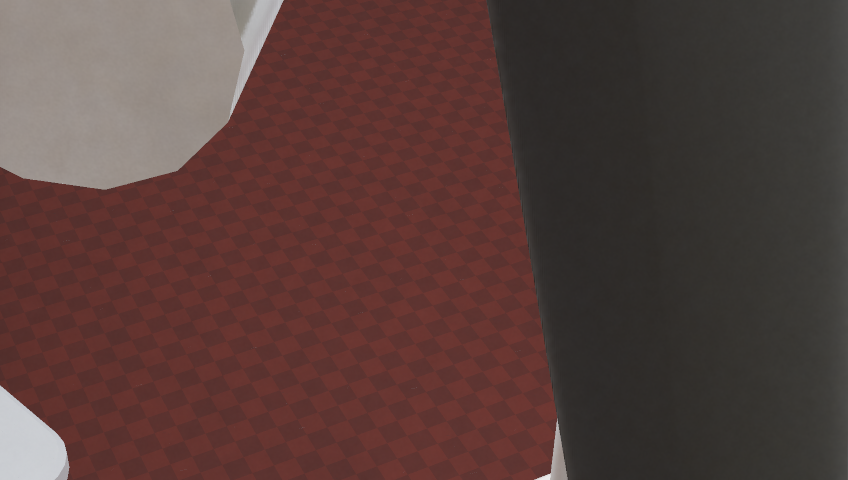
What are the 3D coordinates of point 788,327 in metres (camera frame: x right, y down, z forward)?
(0.069, 0.017, 0.270)

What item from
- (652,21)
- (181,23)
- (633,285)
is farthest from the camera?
(181,23)

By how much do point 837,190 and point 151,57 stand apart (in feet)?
0.451

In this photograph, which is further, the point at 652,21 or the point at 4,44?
the point at 4,44

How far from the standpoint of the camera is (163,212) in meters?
2.174

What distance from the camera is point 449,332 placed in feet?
6.558

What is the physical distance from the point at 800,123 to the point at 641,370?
6.0 centimetres

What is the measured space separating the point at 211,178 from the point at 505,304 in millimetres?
527

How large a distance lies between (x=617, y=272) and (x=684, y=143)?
0.033m

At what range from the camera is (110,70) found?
294 millimetres

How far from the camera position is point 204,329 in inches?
78.14

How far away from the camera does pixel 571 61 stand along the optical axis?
236 millimetres

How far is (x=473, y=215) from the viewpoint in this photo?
7.209 feet

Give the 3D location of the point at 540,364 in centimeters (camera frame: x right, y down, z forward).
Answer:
(16.0, 17.1, 195.8)

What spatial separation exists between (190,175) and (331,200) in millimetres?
230

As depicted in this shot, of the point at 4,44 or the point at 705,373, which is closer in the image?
the point at 705,373

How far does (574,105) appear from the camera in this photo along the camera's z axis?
24.2 cm

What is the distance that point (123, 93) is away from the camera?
297 mm

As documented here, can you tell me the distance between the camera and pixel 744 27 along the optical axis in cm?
22.6

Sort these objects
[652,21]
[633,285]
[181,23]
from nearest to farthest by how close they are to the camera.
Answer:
[652,21]
[633,285]
[181,23]

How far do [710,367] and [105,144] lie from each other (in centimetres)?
13.6

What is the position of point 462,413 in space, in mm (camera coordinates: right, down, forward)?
(51, 229, 1883)

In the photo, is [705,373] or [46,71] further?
[46,71]
